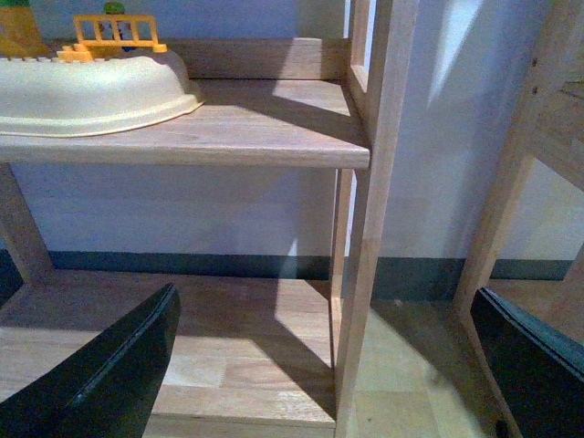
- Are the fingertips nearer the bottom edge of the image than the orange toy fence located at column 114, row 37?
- Yes.
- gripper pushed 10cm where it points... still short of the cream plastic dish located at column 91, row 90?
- yes
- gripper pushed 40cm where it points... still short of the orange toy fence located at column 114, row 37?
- no
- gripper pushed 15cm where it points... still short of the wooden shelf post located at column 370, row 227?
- yes
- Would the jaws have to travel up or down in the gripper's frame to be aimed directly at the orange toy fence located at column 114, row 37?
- To aim directly at the orange toy fence located at column 114, row 37, the end effector must shift, in its own frame, up.
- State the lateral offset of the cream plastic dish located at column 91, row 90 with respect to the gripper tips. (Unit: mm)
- The left/right gap between the gripper fingers and the cream plastic dish located at column 91, row 90 measures 173mm left.
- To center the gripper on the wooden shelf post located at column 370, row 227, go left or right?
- In this image, the wooden shelf post located at column 370, row 227 sits on the gripper's right.
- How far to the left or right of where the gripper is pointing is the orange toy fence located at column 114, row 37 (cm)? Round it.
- The left/right gap between the gripper fingers and the orange toy fence located at column 114, row 37 measures 18cm left.
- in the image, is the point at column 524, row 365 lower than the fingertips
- Yes.
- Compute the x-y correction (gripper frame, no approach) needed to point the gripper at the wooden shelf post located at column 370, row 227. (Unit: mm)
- To center the wooden shelf post located at column 370, row 227 on the tool axis, the gripper moves 61mm right and 95mm down.
